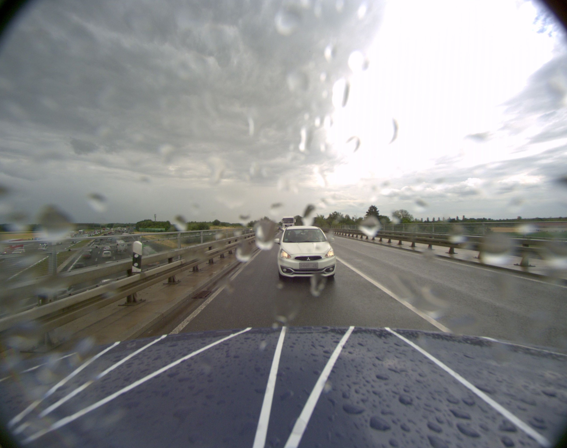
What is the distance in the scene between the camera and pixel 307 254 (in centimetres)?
557

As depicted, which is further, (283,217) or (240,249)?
(283,217)

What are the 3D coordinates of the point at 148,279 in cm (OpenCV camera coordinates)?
(-258, 106, 383)

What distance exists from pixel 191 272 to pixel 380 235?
13.4 meters

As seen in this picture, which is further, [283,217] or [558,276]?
[283,217]

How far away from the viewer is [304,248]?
595 cm

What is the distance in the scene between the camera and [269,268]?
25.4 feet

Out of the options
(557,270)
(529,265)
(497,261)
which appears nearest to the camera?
(557,270)

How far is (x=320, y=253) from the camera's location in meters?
5.61

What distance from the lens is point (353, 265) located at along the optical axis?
7.82 metres

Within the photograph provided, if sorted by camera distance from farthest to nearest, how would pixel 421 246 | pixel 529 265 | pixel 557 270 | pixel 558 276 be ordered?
pixel 421 246
pixel 529 265
pixel 557 270
pixel 558 276

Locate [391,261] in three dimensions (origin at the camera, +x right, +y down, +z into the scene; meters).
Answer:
(4.52, 1.56, 8.31)

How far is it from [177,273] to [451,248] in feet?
33.6

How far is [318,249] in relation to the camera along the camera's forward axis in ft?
19.5

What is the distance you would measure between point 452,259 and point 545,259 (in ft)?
9.04

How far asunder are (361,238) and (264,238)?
10643 mm

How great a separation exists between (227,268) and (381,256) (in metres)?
7.12

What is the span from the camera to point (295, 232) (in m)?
6.75

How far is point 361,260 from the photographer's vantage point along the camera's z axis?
8.68 meters

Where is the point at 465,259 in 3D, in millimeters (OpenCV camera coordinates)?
(7184, 1416, 7809)

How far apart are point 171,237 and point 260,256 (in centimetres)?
503

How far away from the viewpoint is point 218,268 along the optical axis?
7.54 m
